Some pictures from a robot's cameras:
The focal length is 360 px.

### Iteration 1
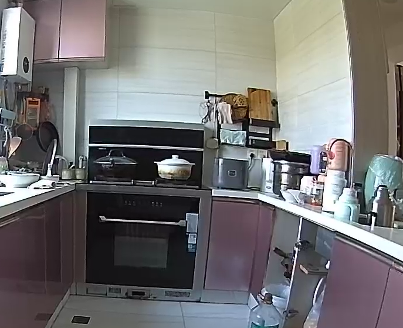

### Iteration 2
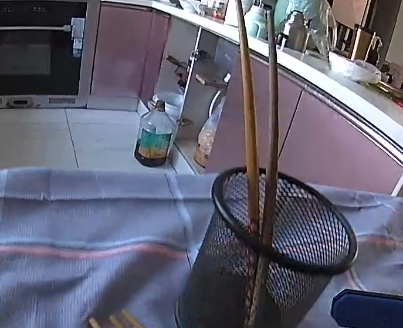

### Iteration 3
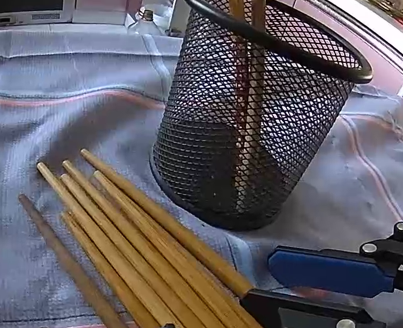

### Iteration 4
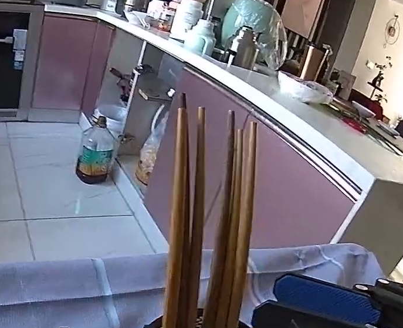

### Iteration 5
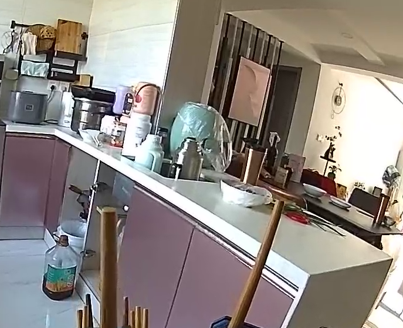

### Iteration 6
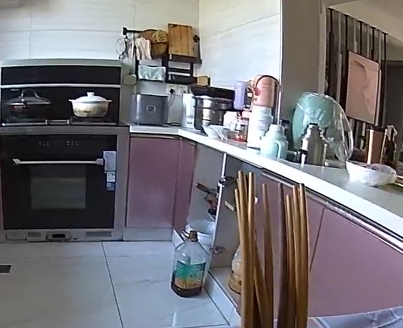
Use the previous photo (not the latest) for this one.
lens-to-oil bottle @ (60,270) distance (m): 1.65
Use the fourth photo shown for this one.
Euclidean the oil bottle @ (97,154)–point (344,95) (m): 1.92
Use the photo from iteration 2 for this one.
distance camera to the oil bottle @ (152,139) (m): 1.80
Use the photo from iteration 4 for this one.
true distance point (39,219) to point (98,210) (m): 0.29
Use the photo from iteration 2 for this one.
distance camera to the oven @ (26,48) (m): 1.97
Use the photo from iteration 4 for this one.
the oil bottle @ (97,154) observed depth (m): 1.70
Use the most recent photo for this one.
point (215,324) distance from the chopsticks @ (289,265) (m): 1.50
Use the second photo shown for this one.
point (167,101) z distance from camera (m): 2.03
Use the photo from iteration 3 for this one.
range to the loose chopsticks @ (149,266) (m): 0.14
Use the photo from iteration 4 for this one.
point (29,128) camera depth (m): 2.08
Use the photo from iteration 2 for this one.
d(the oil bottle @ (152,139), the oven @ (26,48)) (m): 1.02
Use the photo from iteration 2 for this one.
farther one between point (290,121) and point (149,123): point (149,123)
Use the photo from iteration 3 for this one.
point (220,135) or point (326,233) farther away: point (326,233)
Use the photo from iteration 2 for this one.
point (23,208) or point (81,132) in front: point (23,208)
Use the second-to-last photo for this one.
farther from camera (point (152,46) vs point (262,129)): point (262,129)
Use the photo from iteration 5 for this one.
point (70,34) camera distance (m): 2.58
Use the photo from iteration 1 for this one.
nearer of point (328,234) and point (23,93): point (328,234)
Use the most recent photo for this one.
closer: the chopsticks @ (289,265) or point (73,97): chopsticks @ (289,265)
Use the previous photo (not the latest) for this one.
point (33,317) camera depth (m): 1.45
